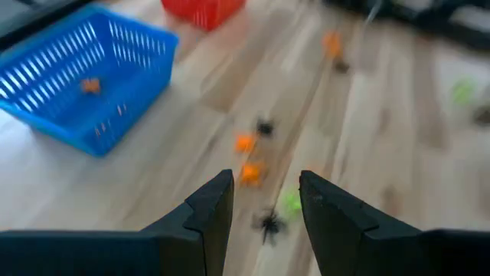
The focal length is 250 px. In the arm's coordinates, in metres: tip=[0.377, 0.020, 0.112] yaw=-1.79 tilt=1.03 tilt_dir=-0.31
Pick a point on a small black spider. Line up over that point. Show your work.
Small black spider: pixel (268, 222)
Going straight down, the gripper lands at: (238, 254)
Error right in the picture ≈ 0.026 m
Error up in the picture ≈ 0.027 m
Picture right, in the arm's axes = (cos(yaw), sin(yaw)) = (cos(-1.79), sin(-1.79)) = (-0.217, -0.976)
Picture up, in the arm's axes = (-sin(yaw), cos(yaw)) = (0.976, -0.217)
Move = error right × picture right + error up × picture up = 0.026 × (-0.217, -0.976) + 0.027 × (0.976, -0.217) = (0.021, -0.031) m
Goal = tip + move = (0.377, 0.020) + (0.021, -0.031) = (0.398, -0.011) m
Length of the move = √(0.021² + (-0.031)²) = 0.037 m
Lined up before the move (within 0.02 m)? 0.037 ≥ 0.02, so no
